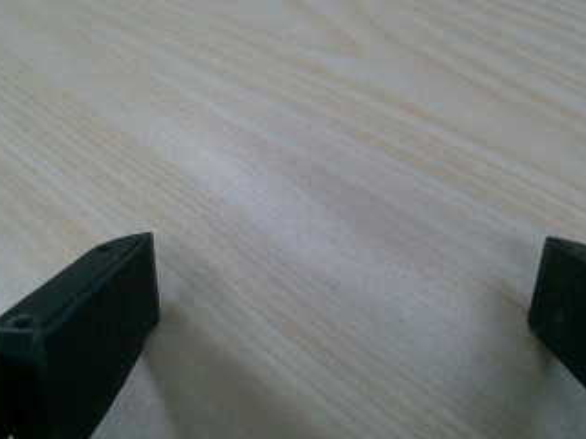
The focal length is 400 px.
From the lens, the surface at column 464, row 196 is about 11.3 cm away.
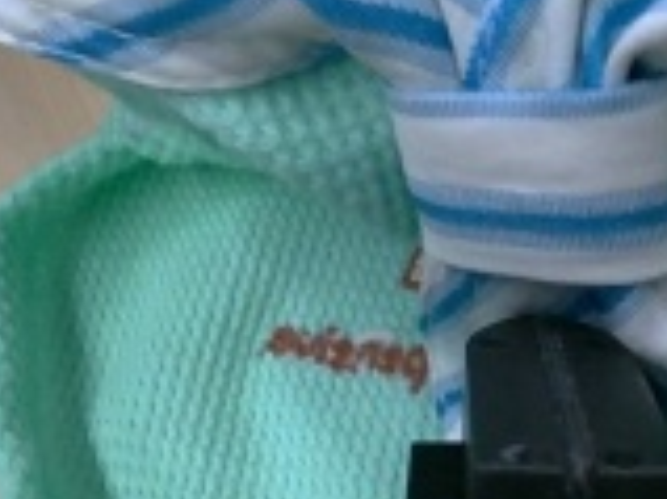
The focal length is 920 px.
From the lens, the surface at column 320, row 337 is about 14.0 cm away.
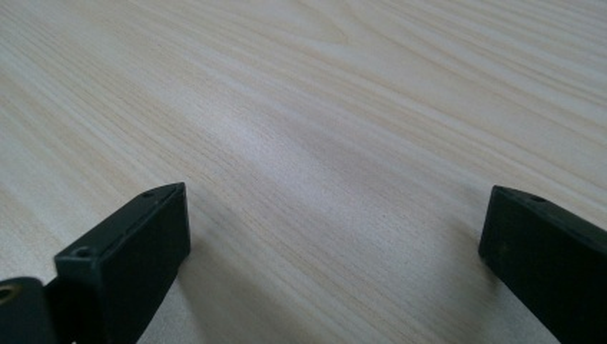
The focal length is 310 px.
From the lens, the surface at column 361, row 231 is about 10.1 cm away.
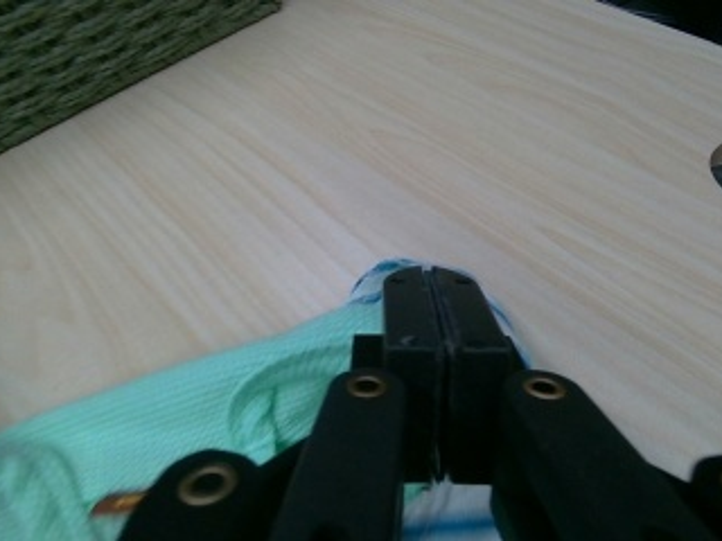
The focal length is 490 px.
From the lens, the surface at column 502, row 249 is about 20.5 cm away.
